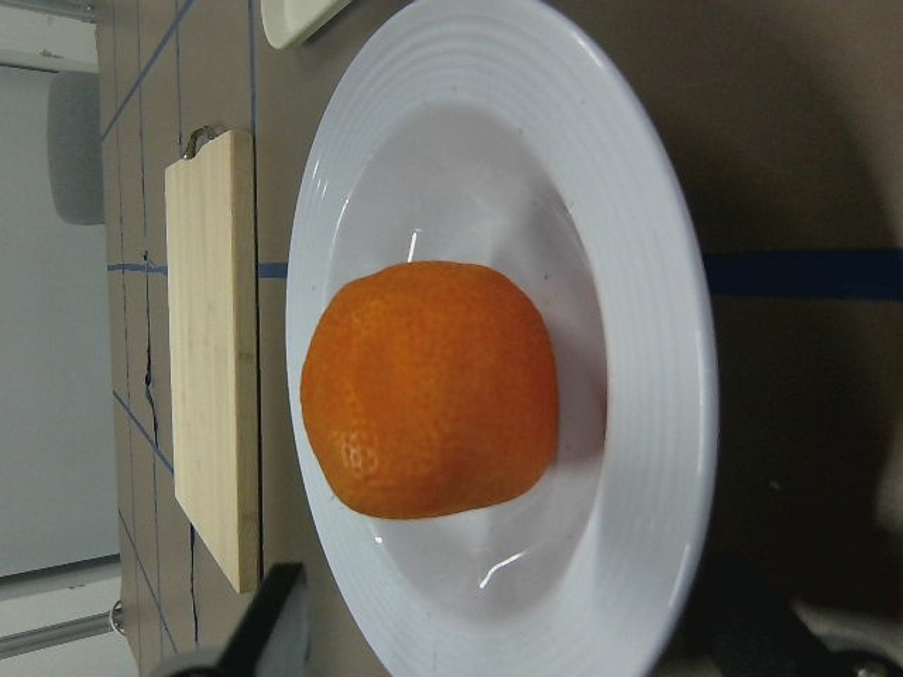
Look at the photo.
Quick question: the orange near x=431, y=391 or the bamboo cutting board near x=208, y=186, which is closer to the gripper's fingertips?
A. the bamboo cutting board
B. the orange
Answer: B. the orange
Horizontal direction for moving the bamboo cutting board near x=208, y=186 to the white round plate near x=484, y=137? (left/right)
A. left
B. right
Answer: B. right
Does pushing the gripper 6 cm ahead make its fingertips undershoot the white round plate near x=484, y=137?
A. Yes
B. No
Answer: B. No
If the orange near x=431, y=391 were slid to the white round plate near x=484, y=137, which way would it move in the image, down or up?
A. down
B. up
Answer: B. up
